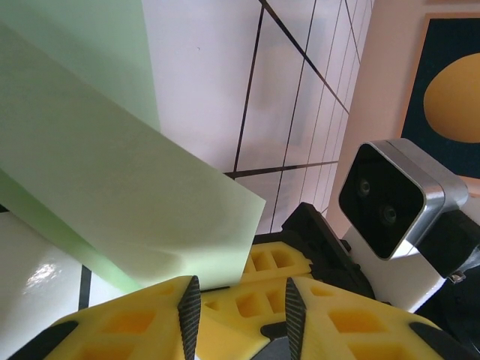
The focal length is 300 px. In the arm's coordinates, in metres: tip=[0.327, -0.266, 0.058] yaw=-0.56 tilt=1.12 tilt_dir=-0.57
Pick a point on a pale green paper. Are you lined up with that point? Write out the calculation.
Pale green paper: at (95, 37)
Where the gripper would land if it went straight down: (127, 246)
Error right in the picture ≈ 0.003 m
Error up in the picture ≈ 0.072 m
Picture right, in the arm's axes = (cos(yaw), sin(yaw)) = (cos(-0.56), sin(-0.56)) = (0.847, -0.531)
Picture up, in the arm's axes = (-sin(yaw), cos(yaw)) = (0.531, 0.847)
Move = error right × picture right + error up × picture up = 0.003 × (0.847, -0.531) + 0.072 × (0.531, 0.847) = (0.041, 0.059) m
Target = tip + move = (0.327, -0.266) + (0.041, 0.059) = (0.368, -0.207) m
Distance to move = √(0.041² + 0.059²) = 0.072 m
Lined up (within 0.02 m)? 0.072 ≥ 0.02, so no
